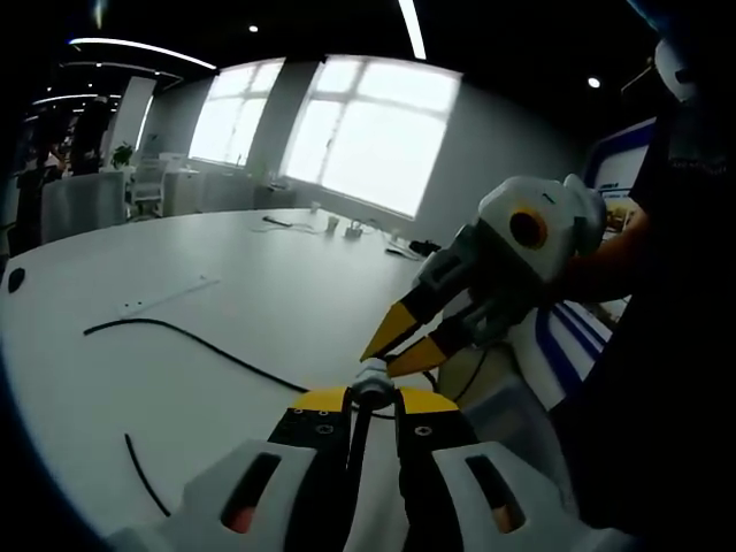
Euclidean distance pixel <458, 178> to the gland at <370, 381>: 2.42 meters.
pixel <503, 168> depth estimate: 1.96 meters.
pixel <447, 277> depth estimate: 0.17 meters.
